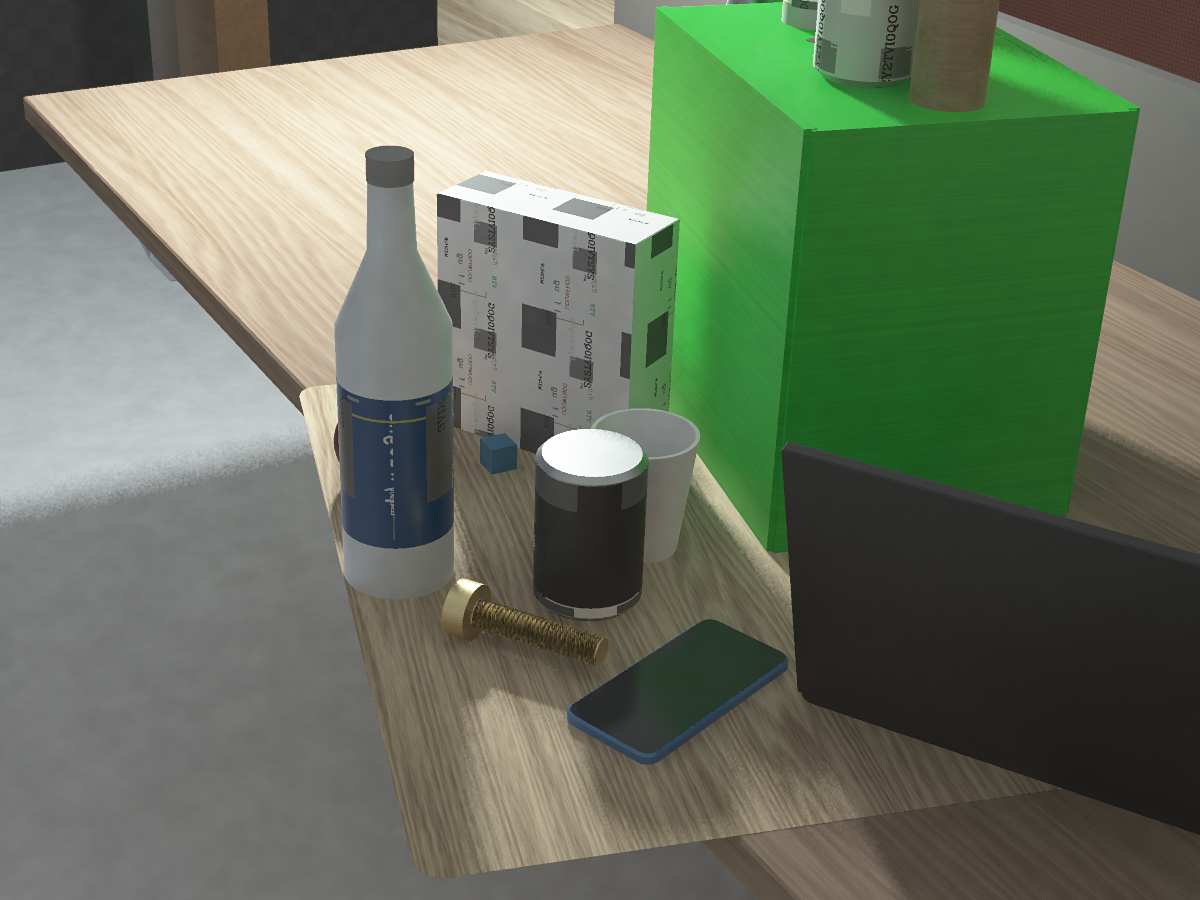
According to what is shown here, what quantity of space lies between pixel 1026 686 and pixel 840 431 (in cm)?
28.9

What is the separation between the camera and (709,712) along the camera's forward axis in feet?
3.640

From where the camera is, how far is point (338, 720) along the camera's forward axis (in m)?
2.438

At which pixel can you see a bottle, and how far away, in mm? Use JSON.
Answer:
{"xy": [395, 401], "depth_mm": 1154}

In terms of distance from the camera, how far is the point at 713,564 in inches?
50.28

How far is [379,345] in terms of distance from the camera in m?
1.136

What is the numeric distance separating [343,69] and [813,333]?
125.1cm

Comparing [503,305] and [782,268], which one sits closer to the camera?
[782,268]

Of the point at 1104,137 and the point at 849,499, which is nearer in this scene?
the point at 849,499

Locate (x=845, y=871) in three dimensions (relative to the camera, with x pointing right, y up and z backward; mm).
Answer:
(135, -232, -999)

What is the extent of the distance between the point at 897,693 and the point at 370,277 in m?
0.413

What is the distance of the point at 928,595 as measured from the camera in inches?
39.77

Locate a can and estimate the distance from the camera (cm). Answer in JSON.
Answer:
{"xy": [589, 524], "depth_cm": 116.9}

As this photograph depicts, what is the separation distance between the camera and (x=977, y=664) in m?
1.030

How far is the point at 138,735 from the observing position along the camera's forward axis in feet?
7.858

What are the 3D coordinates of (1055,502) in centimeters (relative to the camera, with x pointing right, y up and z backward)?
(33.8, -3.9, -134.6)

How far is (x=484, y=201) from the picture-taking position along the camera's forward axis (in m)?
1.350

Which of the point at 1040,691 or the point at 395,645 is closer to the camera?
the point at 1040,691

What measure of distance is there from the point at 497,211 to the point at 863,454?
0.323 m
